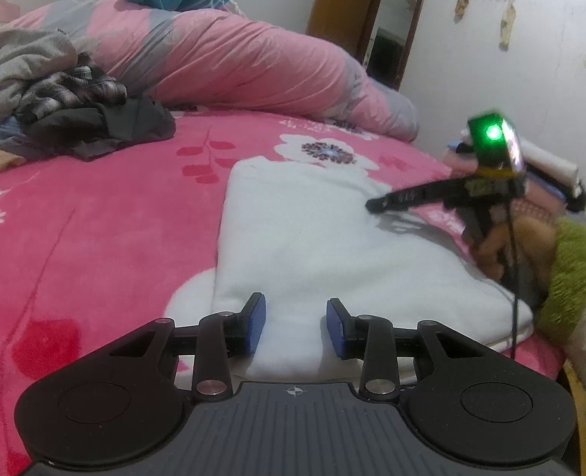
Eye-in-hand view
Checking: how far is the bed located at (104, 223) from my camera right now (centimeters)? 21.0 cm
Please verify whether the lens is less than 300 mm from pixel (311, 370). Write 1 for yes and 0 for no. 1
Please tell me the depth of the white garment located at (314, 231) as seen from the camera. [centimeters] 21.7 cm
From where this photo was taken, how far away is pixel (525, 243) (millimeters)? 188 mm
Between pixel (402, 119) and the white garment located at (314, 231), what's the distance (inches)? 40.9 in
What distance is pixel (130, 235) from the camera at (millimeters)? 206 mm
